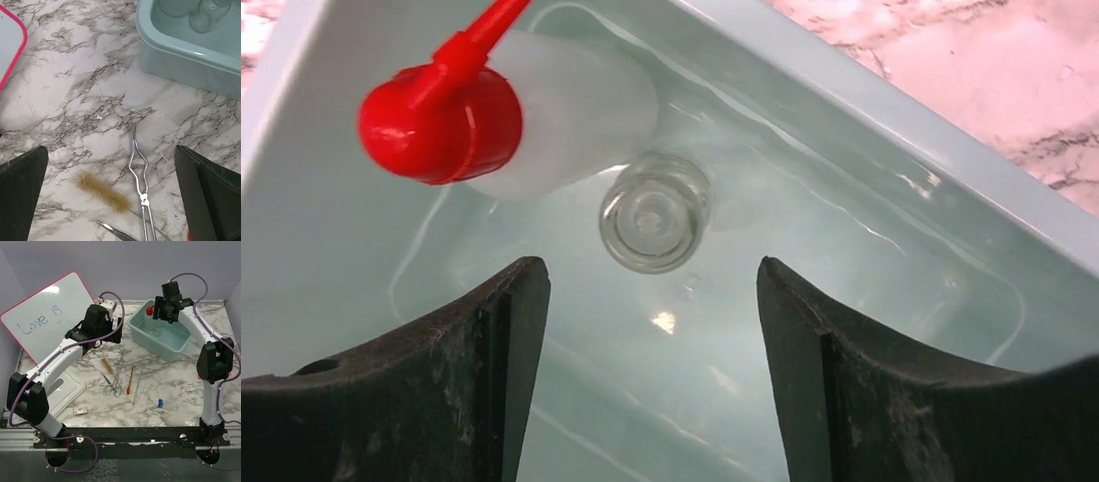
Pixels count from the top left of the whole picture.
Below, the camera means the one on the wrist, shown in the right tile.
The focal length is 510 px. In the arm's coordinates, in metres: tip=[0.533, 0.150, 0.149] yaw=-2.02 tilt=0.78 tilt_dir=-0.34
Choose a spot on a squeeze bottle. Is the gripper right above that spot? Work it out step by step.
Squeeze bottle: at (545, 112)
Going straight down, the gripper lands at: (666, 244)
Error right in the picture ≈ -0.036 m
Error up in the picture ≈ 0.046 m
Picture right, in the arm's axes = (cos(yaw), sin(yaw)) = (cos(-2.02), sin(-2.02)) = (-0.434, -0.901)
Picture up, in the arm's axes = (-sin(yaw), cos(yaw)) = (0.901, -0.434)
Move = error right * picture right + error up * picture up = -0.036 * (-0.434, -0.901) + 0.046 * (0.901, -0.434) = (0.057, 0.012) m
New position = tip + move = (0.533, 0.150) + (0.057, 0.012) = (0.590, 0.162) m
Length of the move = sqrt(0.057^2 + 0.012^2) = 0.058 m
Lined up (within 0.02 m)? 0.058 >= 0.02, so no
